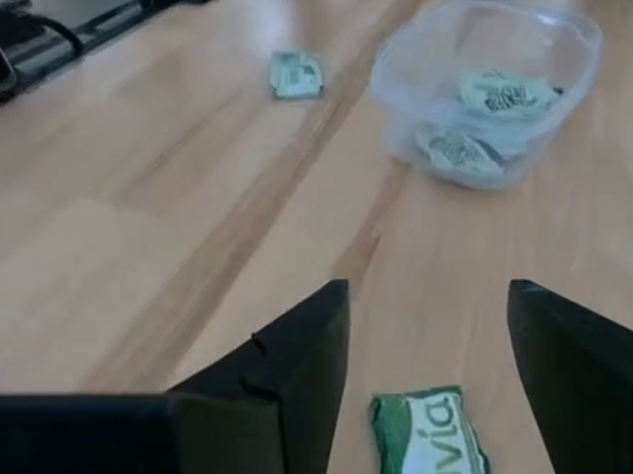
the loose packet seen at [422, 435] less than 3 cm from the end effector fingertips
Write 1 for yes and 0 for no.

0

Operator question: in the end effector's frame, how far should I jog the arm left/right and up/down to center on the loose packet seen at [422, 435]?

right 0.2 cm / down 5.3 cm

